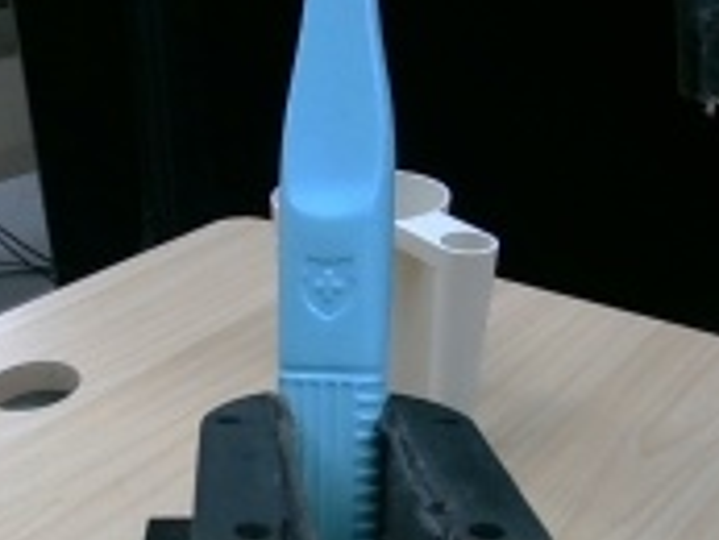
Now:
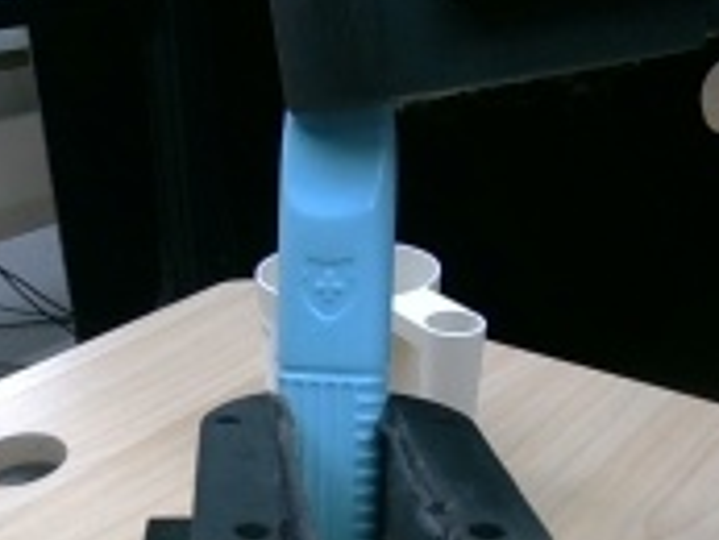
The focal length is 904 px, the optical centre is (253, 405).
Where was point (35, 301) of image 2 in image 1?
[14, 248]
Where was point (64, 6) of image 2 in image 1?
out of view
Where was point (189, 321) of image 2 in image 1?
[188, 256]
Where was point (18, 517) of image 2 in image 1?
[36, 438]
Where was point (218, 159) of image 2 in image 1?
[200, 104]
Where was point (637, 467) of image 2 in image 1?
[630, 389]
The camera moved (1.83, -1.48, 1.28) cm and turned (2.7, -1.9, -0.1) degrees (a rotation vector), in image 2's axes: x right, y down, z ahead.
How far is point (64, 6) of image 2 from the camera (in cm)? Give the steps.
Same point in image 1: out of view, so can't triangulate
Estimated depth ≈ 119.1 cm
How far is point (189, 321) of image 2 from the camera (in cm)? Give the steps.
Same point in image 1: (188, 256)
Lens distortion: small
Without the rotation = (188, 256) rotated by (-2.7, 1.9, 0.1) degrees = (219, 300)
Shift in x = 219 - 189 = 30 px
Pixels from centre = 219 - 253 = -34 px
Depth = (focal length · move right - pixels from centre · move ahead) / shift = (904 · 1.83 - (-34) · 1.28) / 30 = (1654.32 - (-43.52)) / 30 = 1697.84 / 30 = 56.6 cm
